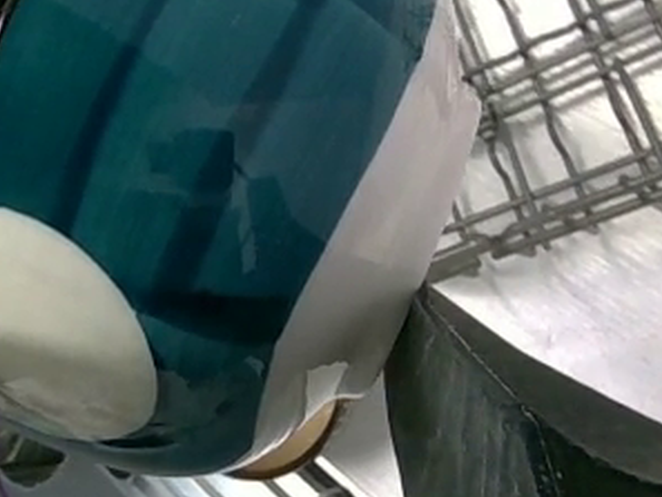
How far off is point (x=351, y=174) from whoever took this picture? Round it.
It's 0.12 m away.
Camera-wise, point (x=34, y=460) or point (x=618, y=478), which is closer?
Pretty sure it's point (x=618, y=478).
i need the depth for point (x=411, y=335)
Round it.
0.13 m.
